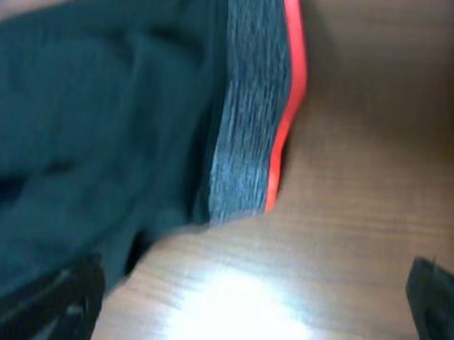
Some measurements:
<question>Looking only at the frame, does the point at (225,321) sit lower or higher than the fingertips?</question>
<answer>lower</answer>
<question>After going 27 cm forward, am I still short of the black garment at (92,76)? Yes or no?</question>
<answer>no</answer>
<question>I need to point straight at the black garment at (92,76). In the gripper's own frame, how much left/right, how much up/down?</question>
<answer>left by 13.5 cm and up by 3.6 cm</answer>
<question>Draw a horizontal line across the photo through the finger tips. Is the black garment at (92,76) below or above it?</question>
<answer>above</answer>
